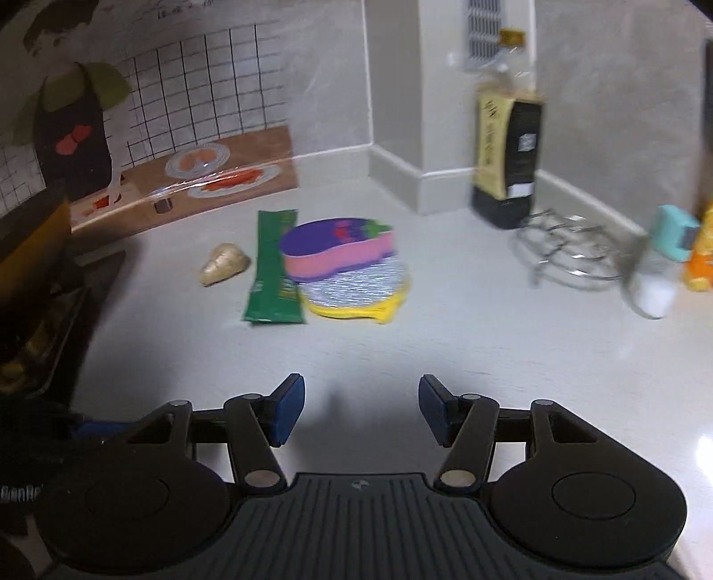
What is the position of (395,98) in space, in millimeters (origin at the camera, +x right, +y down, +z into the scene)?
(50, -306, 428)

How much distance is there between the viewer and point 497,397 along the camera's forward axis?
22.4cm

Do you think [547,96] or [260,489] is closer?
[260,489]

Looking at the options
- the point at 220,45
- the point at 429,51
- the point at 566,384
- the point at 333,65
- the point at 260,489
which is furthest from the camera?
the point at 333,65

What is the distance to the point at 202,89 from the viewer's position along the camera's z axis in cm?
40.9

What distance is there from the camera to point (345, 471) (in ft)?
0.63

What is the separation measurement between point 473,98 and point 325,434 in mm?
436

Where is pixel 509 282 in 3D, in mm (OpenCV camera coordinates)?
(156, -23, 327)

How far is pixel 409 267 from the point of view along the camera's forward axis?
0.35 meters

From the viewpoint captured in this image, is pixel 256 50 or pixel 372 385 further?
pixel 256 50

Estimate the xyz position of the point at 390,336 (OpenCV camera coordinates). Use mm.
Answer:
(24, 27, 281)

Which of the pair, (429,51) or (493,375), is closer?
(493,375)

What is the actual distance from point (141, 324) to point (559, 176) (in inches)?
23.02

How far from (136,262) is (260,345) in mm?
304

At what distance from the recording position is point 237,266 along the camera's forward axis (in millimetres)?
358

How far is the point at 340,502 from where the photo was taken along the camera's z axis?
51mm

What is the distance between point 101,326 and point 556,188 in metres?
0.64

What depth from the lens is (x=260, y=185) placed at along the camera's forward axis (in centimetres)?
53.5

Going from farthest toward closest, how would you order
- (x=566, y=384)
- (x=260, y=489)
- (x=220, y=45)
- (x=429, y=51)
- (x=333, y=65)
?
(x=333, y=65)
(x=220, y=45)
(x=429, y=51)
(x=566, y=384)
(x=260, y=489)

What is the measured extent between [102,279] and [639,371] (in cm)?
66.9

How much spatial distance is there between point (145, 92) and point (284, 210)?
328mm

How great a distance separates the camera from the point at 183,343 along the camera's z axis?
11.23 inches

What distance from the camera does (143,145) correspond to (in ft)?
1.39
